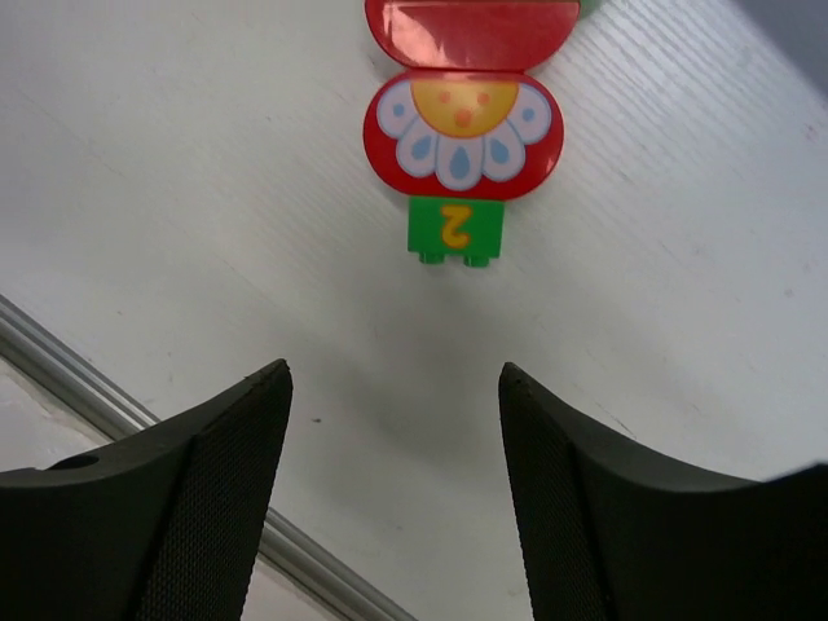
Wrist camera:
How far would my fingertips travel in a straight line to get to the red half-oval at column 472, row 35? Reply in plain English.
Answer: The red half-oval at column 472, row 35 is located 103 millimeters from the end effector's fingertips.
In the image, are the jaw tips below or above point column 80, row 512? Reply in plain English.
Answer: The jaw tips appear above point column 80, row 512 in the image.
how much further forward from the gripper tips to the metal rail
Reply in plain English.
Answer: The along-axis distance from the fingertips to the metal rail works out to 65 millimeters.
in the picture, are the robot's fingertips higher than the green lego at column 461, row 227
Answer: No.
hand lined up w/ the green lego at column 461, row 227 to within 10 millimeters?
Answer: No.
